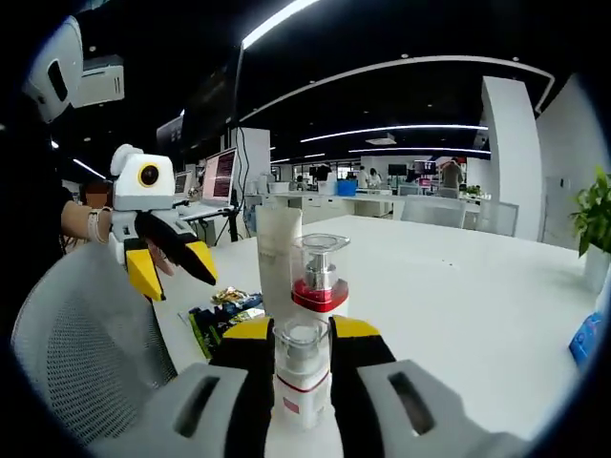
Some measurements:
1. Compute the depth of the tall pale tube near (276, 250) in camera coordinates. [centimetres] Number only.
16.8
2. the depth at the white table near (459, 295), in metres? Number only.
0.294
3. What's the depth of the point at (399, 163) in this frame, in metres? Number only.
4.984
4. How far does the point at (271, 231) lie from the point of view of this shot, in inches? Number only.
6.7
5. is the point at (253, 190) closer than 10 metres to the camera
Yes
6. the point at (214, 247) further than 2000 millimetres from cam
No
